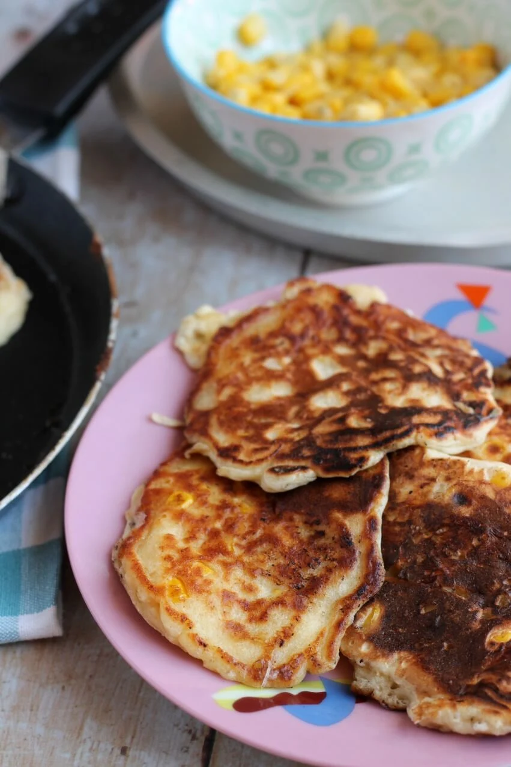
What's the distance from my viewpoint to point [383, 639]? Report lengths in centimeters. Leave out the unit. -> 32.9
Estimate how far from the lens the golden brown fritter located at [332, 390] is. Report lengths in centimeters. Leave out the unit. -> 37.6
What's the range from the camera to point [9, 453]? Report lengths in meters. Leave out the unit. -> 0.394
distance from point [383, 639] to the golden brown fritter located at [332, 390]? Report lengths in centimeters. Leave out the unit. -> 8.1
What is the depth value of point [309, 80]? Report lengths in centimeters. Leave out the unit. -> 48.4
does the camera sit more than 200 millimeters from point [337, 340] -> yes
